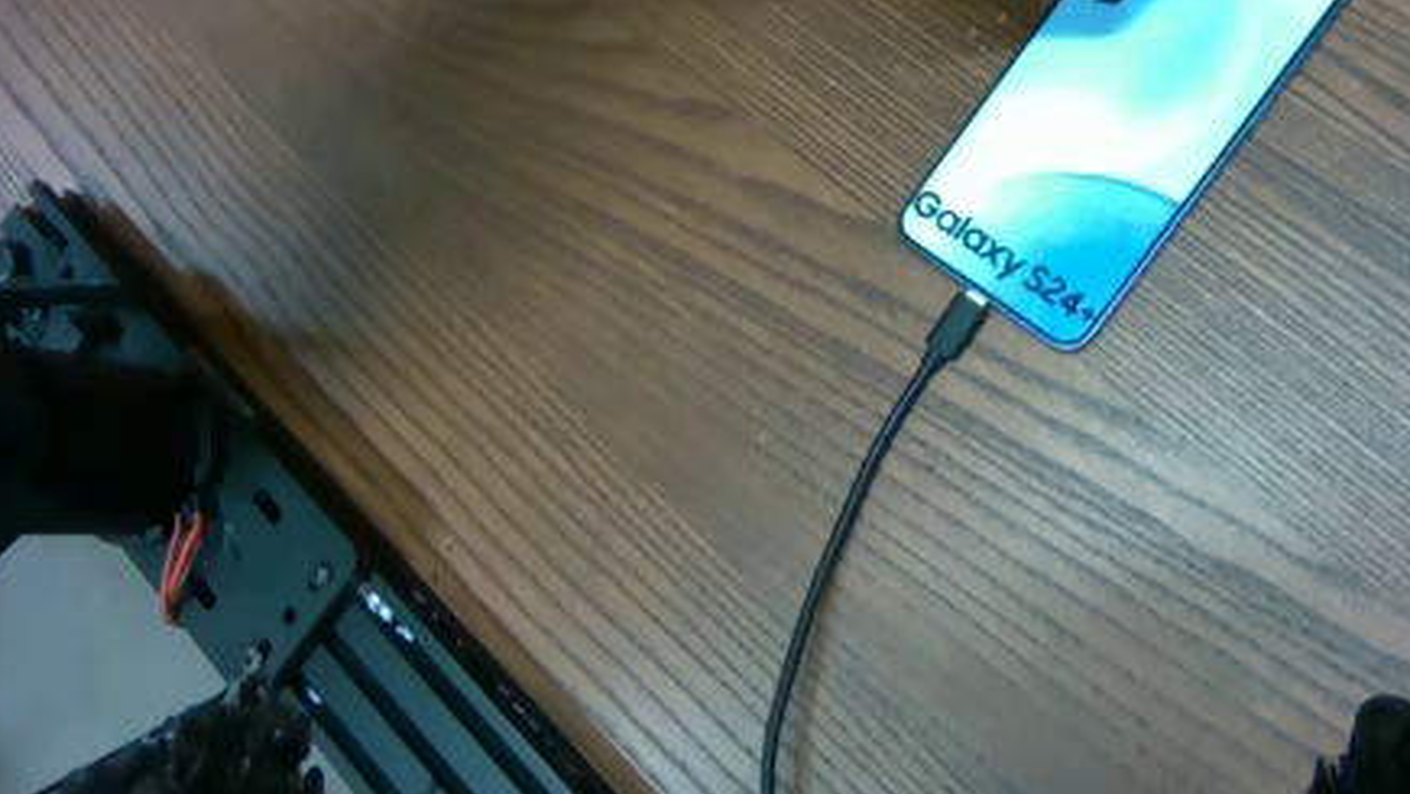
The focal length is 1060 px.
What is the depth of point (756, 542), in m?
0.351
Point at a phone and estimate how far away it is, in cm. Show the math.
Location: (1129, 95)
Opposite edges: (1043, 18), (1225, 154)
Apparent size = √((1225 - 1043)² + (154 - 18)²) = 227 px
Real size ≈ 7.4 cm
Depth = focal length × real size / apparent size = 1060 × 7.4 / 227 = 34.6 cm
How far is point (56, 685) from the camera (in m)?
1.449
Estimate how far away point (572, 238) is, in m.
0.390
